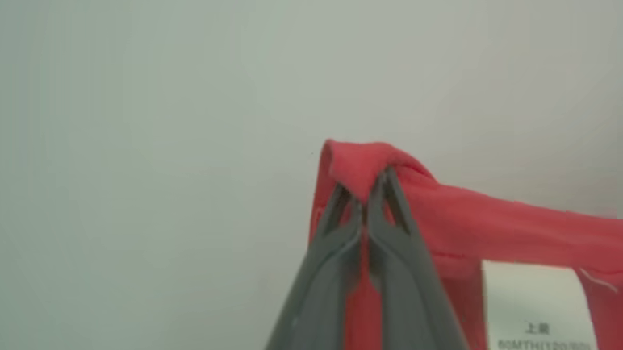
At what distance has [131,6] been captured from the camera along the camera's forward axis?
0.324 m

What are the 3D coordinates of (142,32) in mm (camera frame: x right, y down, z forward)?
(-129, -110, 313)

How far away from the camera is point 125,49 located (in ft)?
0.990

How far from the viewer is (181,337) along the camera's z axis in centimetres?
38.3

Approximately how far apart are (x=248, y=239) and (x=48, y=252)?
0.511 feet

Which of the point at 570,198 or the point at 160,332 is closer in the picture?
the point at 160,332

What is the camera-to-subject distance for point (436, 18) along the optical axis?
36.1cm

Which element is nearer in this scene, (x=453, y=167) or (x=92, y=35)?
(x=92, y=35)

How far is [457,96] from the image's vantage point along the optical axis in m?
0.354

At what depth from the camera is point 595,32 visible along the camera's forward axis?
1.262 ft

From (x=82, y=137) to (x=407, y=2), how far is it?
29.8 centimetres

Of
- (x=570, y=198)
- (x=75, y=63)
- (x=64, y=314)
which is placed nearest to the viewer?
(x=75, y=63)

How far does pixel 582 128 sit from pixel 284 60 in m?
0.349

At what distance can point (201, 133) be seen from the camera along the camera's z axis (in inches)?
12.66

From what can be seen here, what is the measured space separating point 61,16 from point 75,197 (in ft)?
0.465

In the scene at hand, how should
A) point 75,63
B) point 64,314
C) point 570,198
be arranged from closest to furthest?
1. point 75,63
2. point 64,314
3. point 570,198

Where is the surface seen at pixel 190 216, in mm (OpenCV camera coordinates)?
(-100, 35, 344)

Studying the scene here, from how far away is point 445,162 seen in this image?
0.371 metres

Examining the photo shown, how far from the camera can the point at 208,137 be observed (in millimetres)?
324

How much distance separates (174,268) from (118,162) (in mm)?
103

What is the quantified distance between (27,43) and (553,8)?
0.477 m

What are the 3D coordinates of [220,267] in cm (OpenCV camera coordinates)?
(-8.0, 8.3, 36.6)
